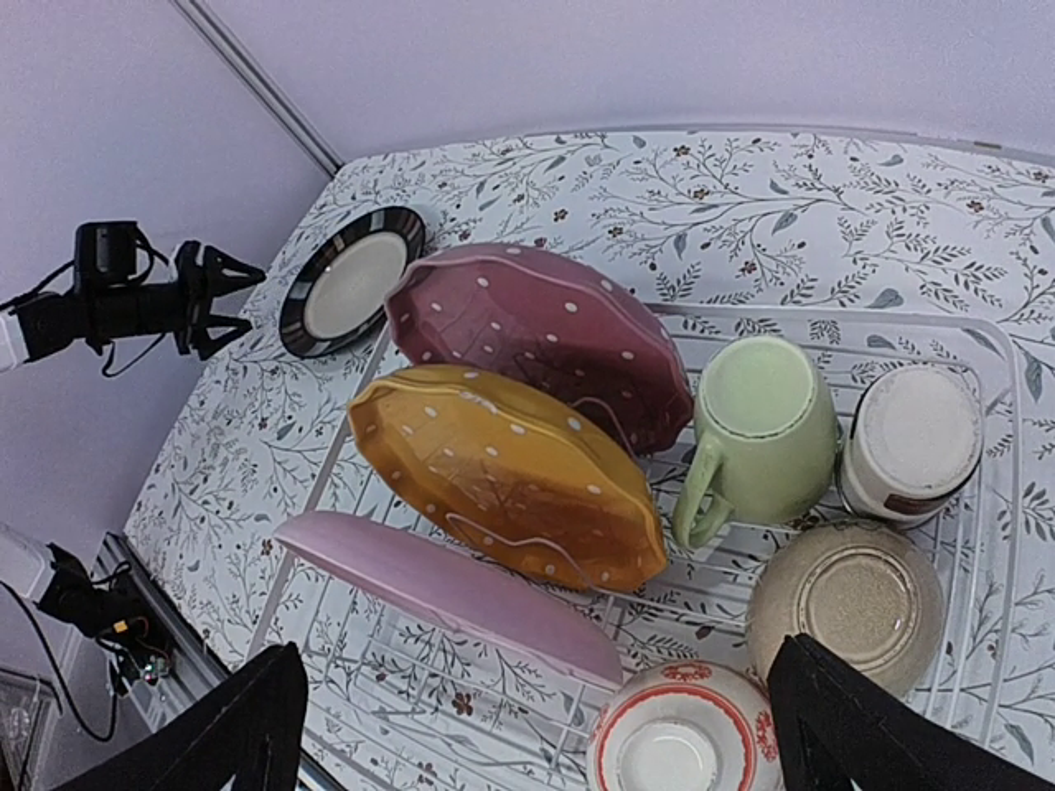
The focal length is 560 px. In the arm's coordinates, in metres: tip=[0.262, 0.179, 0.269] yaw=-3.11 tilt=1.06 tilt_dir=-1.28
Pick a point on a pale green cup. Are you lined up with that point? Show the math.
Pale green cup: pixel (767, 424)
Where the gripper would land if lowered straight down: (704, 687)
Offset right in the image ≈ 0.053 m
Offset up in the image ≈ 0.106 m
Image right, in the arm's axes = (cos(yaw), sin(yaw)) = (cos(-3.11), sin(-3.11)) = (-1.000, -0.032)
Image up, in the arm's axes = (-sin(yaw), cos(yaw)) = (0.032, -1.000)
Move = offset right × image right + offset up × image up = 0.053 × (-1.000, -0.032) + 0.106 × (0.032, -1.000) = (-0.050, -0.108) m
Target = tip + move = (0.262, 0.179) + (-0.050, -0.108) = (0.212, 0.071) m
Distance to move = √((-0.050)² + (-0.108)²) = 0.119 m
Lined up (within 0.02 m)? 0.119 ≥ 0.02, so no
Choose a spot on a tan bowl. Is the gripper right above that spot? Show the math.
Tan bowl: pixel (851, 585)
Where the gripper would land if lowered straight down: (704, 687)
Offset right in the image ≈ 0.078 m
Offset up in the image ≈ 0.035 m
Image right, in the arm's axes = (cos(yaw), sin(yaw)) = (cos(-3.11), sin(-3.11)) = (-1.000, -0.032)
Image up, in the arm's axes = (-sin(yaw), cos(yaw)) = (0.032, -1.000)
Move = offset right × image right + offset up × image up = 0.078 × (-1.000, -0.032) + 0.035 × (0.032, -1.000) = (-0.077, -0.037) m
Target = tip + move = (0.262, 0.179) + (-0.077, -0.037) = (0.185, 0.142) m
Distance to move = √((-0.077)² + (-0.037)²) = 0.085 m
Lined up (within 0.02 m)? 0.085 ≥ 0.02, so no
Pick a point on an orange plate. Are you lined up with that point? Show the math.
Orange plate: pixel (478, 449)
Where the gripper would land if lowered straight down: (704, 687)
Offset right in the image ≈ -0.092 m
Offset up in the image ≈ 0.128 m
Image right, in the arm's axes = (cos(yaw), sin(yaw)) = (cos(-3.11), sin(-3.11)) = (-1.000, -0.032)
Image up, in the arm's axes = (-sin(yaw), cos(yaw)) = (0.032, -1.000)
Move = offset right × image right + offset up × image up = -0.092 × (-1.000, -0.032) + 0.128 × (0.032, -1.000) = (0.096, -0.125) m
Target = tip + move = (0.262, 0.179) + (0.096, -0.125) = (0.358, 0.054) m
Distance to move = √(0.096² + (-0.125)²) = 0.158 m
Lined up (within 0.02 m)? 0.158 ≥ 0.02, so no
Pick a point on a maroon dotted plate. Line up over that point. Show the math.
Maroon dotted plate: pixel (525, 313)
Where the gripper would land if lowered straight down: (704, 687)
Offset right in the image ≈ -0.056 m
Offset up in the image ≈ 0.196 m
Image right, in the arm's axes = (cos(yaw), sin(yaw)) = (cos(-3.11), sin(-3.11)) = (-1.000, -0.032)
Image up, in the arm's axes = (-sin(yaw), cos(yaw)) = (0.032, -1.000)
Move = offset right × image right + offset up × image up = -0.056 × (-1.000, -0.032) + 0.196 × (0.032, -1.000) = (0.062, -0.194) m
Target = tip + move = (0.262, 0.179) + (0.062, -0.194) = (0.324, -0.015) m
Distance to move = √(0.062² + (-0.194)²) = 0.204 m
Lined up before moving (within 0.02 m)? 0.204 ≥ 0.02, so no
